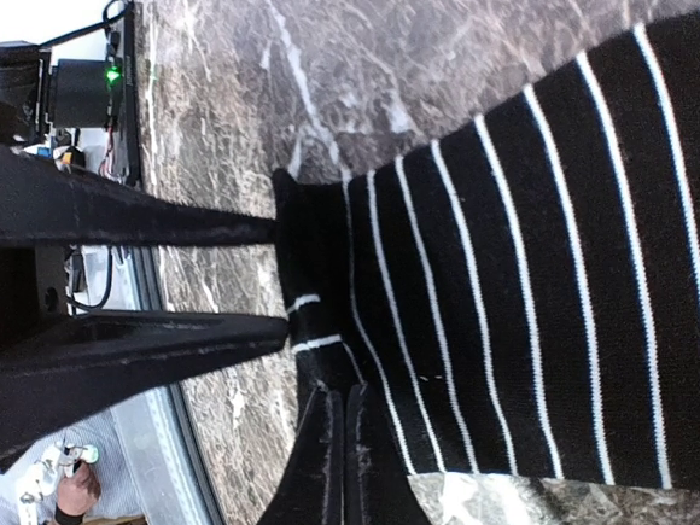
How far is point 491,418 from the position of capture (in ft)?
0.267

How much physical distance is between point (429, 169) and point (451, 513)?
8.9 centimetres

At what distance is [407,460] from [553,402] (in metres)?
0.048

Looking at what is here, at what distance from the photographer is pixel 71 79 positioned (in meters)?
0.261

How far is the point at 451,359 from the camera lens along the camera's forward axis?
0.088 metres

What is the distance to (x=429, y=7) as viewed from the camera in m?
0.085

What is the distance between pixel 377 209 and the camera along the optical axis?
0.100 meters

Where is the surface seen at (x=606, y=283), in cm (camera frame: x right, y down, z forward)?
(4.4, 0.4, 6.2)

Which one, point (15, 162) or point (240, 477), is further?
point (240, 477)

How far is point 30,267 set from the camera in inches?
3.67

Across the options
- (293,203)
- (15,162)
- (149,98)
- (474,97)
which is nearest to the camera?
(15,162)

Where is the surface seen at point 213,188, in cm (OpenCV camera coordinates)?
(-6.3, -3.4, 18.0)

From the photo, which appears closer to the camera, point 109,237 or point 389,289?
point 109,237

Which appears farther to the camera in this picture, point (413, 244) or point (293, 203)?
point (293, 203)

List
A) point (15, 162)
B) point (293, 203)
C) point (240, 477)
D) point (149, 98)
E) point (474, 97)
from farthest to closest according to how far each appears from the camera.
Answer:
1. point (149, 98)
2. point (240, 477)
3. point (293, 203)
4. point (474, 97)
5. point (15, 162)

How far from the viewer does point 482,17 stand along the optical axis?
75 mm

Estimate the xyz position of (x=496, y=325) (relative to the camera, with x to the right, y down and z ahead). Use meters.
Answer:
(0.030, 0.013, 0.079)

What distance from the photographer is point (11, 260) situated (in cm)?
8.7

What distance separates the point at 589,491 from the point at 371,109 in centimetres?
10.4

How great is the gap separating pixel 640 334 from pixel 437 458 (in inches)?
2.34

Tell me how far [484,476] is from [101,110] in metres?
0.363

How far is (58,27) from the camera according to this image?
1.322 feet
